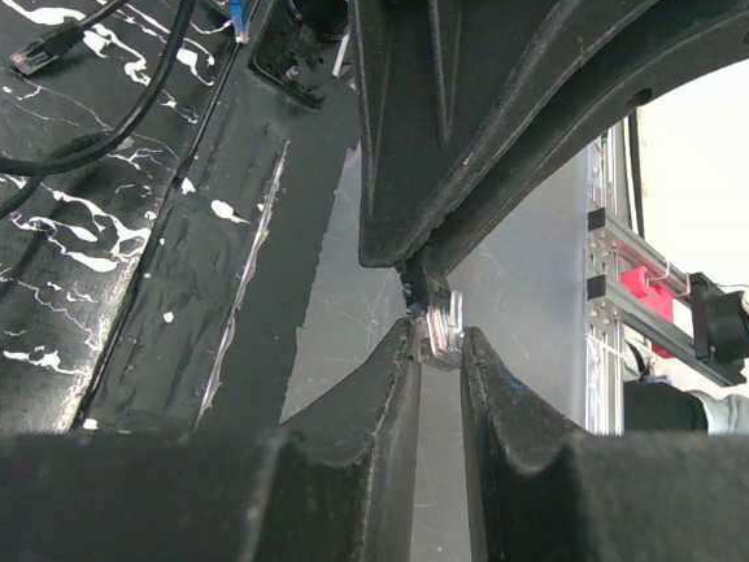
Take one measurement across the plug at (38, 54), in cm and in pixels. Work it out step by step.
Physical size ≈ 4.5 cm
Opposite edges: (16, 69), (80, 27)
Apparent size = √((80 − 16)² + (69 − 27)²) = 77 px
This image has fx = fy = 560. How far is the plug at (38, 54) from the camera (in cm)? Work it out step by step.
Distance = focal length × physical size ÷ apparent size = 560 × 4.5 ÷ 77 = 32.7 cm
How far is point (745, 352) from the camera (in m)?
0.90
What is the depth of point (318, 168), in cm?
48.7
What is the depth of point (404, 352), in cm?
11.7
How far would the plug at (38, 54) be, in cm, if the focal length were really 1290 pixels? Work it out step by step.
Distance = focal length × physical size ÷ apparent size = 1290 × 4.5 ÷ 77 = 75.4 cm
